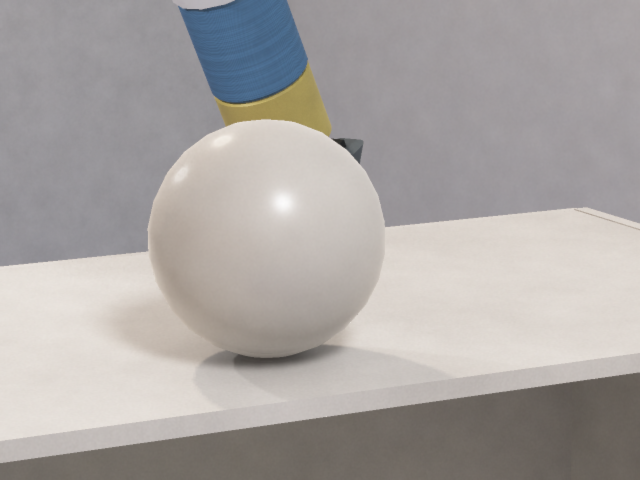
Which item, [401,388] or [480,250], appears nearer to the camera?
[401,388]

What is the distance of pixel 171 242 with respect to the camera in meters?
0.567

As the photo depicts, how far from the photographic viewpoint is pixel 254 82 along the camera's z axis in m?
1.311

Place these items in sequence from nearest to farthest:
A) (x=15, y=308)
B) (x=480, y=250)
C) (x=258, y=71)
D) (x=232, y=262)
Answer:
1. (x=232, y=262)
2. (x=15, y=308)
3. (x=480, y=250)
4. (x=258, y=71)

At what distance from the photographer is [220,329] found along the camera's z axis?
1.869ft

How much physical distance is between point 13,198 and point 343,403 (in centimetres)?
351.3

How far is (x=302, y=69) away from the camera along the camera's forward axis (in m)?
1.327

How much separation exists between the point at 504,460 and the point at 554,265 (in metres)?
0.129

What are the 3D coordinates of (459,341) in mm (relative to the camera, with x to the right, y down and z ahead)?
(40, 29, 607)

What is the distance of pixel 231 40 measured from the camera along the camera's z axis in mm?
1295

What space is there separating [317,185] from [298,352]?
5.2 cm

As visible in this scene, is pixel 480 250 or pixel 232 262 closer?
pixel 232 262

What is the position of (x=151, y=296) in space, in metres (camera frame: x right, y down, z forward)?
(-0.054, 0.018, 0.667)

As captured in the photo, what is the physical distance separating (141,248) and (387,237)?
346.6 cm

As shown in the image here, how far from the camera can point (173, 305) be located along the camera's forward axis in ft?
1.896

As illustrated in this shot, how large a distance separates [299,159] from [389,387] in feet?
0.216

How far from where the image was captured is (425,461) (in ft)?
2.609

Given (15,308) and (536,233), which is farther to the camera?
(536,233)

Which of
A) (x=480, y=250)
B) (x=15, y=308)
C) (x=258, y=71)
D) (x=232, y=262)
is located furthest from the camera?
(x=258, y=71)

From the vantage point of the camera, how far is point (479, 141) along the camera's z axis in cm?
385.4

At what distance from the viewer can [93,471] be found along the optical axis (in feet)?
2.421

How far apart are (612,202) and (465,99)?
0.417 metres

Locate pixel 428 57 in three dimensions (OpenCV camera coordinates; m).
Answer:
(0.204, -0.344, 3.946)
